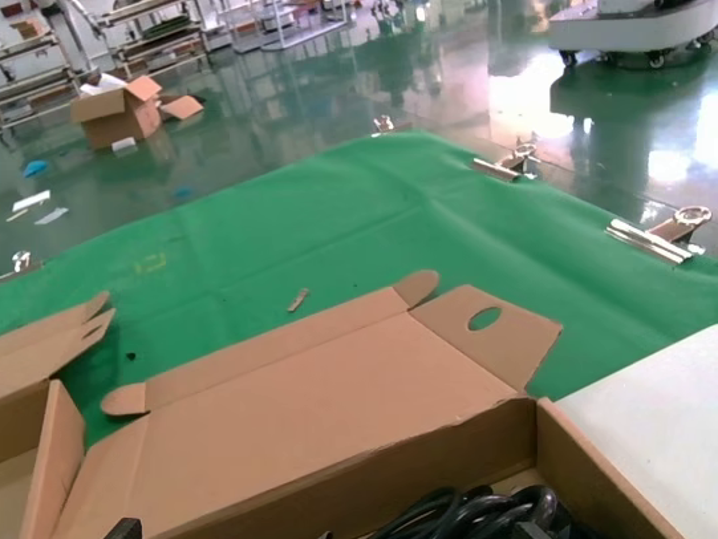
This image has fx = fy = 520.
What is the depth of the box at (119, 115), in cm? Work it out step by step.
Real span ≈ 60.0 cm
Edges: (84, 128), (155, 103)
Span in pixels = √((155 - 84)² + (128 - 103)²) = 75 px
Depth = focal length · real span / span in pixels = 520 · 60.0 / 75 = 416.0 cm
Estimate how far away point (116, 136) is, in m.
4.119
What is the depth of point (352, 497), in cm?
27.9
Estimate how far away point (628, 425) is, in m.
0.301
